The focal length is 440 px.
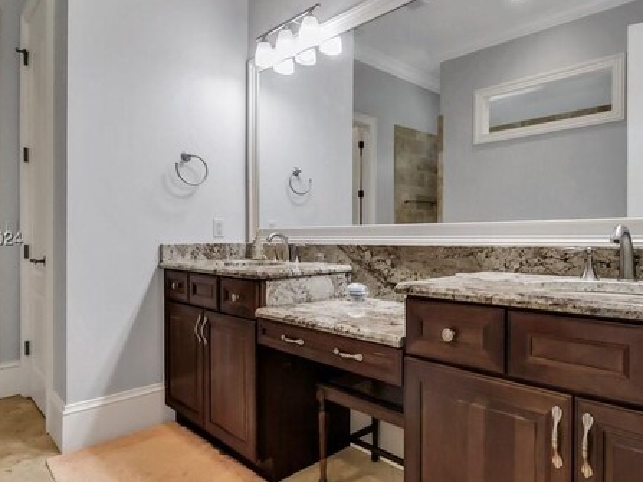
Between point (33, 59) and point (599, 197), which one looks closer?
point (599, 197)

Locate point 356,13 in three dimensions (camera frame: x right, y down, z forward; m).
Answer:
(0.19, -1.17, 2.25)

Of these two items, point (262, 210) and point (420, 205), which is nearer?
point (420, 205)

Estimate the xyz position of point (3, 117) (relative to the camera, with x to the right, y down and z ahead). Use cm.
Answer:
(-206, -81, 314)

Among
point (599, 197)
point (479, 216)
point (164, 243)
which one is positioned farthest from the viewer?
point (164, 243)

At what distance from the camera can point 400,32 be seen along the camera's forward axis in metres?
2.07

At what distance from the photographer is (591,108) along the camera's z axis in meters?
1.46

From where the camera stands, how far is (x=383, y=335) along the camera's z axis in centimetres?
140

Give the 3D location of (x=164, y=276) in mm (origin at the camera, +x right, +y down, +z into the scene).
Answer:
(-888, 208, 2651)

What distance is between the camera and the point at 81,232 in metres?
2.39

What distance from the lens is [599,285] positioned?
3.98 ft

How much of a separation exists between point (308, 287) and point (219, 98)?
1495mm

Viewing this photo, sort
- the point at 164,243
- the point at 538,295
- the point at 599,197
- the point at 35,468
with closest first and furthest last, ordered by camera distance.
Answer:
1. the point at 538,295
2. the point at 599,197
3. the point at 35,468
4. the point at 164,243

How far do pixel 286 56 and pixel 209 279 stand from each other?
1.41 m

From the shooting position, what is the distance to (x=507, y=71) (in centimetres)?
170

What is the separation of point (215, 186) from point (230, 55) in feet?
2.84

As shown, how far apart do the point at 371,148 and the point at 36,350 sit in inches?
100

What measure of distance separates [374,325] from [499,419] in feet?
1.76

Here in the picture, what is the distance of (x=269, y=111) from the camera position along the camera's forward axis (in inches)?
112

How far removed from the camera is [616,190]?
1396 mm

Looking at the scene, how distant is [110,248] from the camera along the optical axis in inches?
97.2

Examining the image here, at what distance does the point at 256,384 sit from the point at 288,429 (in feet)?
0.92

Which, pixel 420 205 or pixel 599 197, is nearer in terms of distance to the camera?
pixel 599 197
